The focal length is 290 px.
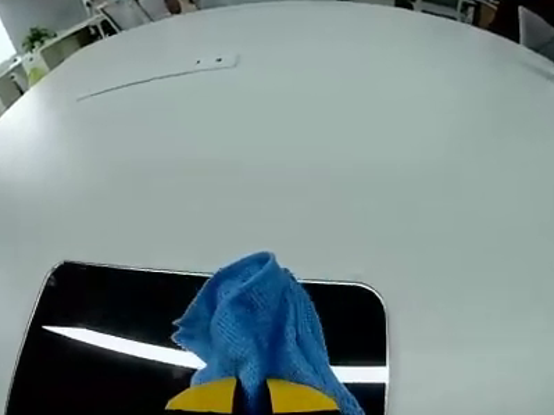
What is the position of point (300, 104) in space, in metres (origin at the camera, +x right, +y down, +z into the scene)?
(0.027, -0.109, 0.296)

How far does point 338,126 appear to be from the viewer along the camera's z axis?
0.264 m

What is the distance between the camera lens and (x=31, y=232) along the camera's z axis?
0.685 ft

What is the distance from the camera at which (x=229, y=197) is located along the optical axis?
0.210 meters

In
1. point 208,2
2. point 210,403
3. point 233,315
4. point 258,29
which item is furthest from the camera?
point 208,2

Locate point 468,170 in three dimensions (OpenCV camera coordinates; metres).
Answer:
(0.174, -0.040, 0.223)

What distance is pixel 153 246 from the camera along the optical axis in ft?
0.606

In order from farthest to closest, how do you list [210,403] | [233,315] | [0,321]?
1. [0,321]
2. [233,315]
3. [210,403]

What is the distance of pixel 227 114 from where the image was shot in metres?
0.293

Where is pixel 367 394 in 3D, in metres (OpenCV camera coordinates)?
(0.046, 0.085, 0.112)

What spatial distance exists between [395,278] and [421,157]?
126mm

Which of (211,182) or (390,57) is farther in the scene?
(390,57)

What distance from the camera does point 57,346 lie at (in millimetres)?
132

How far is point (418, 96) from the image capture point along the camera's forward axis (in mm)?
311

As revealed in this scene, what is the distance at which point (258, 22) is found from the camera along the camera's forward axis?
58.2cm

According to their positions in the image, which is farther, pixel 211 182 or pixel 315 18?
pixel 315 18

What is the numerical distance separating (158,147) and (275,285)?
0.207 m

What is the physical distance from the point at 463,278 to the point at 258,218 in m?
0.142

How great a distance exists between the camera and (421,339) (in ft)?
0.440

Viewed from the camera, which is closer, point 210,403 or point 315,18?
point 210,403

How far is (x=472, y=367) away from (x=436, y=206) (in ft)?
0.380

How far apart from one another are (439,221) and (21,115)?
0.812 m

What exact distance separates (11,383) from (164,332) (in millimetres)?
135
